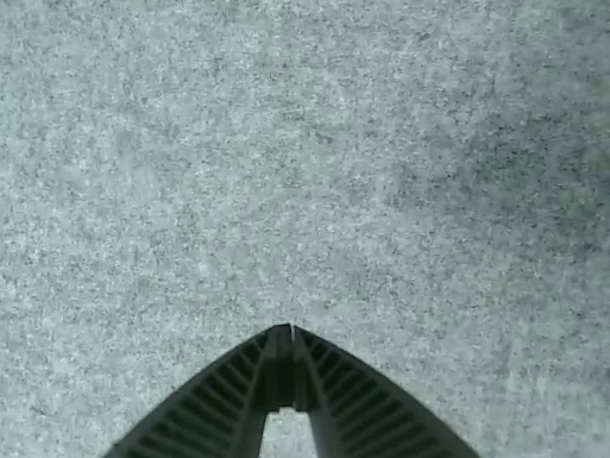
<question>From the camera, how far is the point at 368,301?
[A] 15 cm
[B] 23 cm</question>
<answer>B</answer>
<question>How much distance separates the camera from the point at 329,96?
[A] 24 cm
[B] 50 cm</question>
<answer>A</answer>
<question>Can you measure the point at 60,352 to the point at 38,151?
[A] 10 cm
[B] 5 cm
[C] 19 cm</question>
<answer>A</answer>
